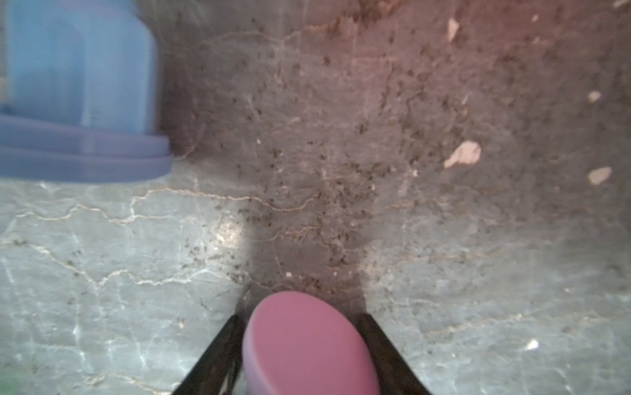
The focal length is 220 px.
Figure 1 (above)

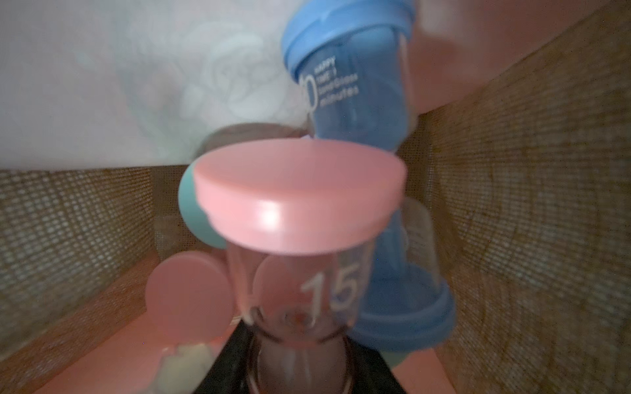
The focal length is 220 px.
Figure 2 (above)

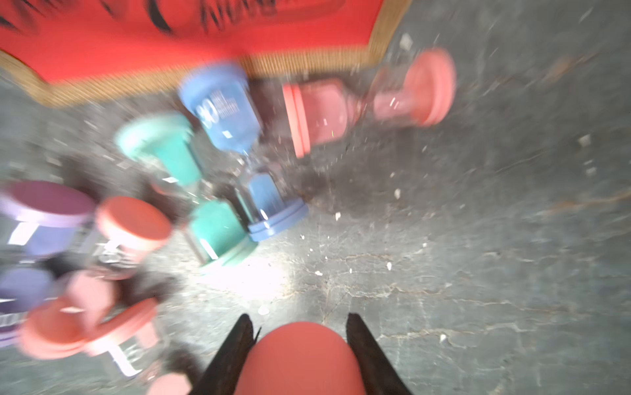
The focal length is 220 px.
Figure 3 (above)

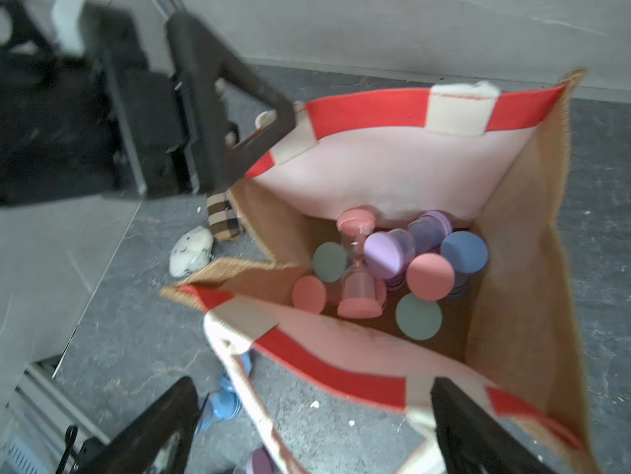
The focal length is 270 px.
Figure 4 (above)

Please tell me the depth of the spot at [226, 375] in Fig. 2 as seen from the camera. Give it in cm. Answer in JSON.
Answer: {"answer_cm": 6.3}
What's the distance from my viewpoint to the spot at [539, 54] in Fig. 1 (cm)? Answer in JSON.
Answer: {"answer_cm": 7.3}
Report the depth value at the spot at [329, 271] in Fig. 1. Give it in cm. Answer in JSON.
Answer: {"answer_cm": 9.0}
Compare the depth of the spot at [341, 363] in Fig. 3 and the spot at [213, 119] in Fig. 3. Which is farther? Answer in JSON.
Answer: {"answer": "spot at [213, 119] in Fig. 3"}
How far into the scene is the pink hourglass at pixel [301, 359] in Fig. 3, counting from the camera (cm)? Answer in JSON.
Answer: {"answer_cm": 7.1}
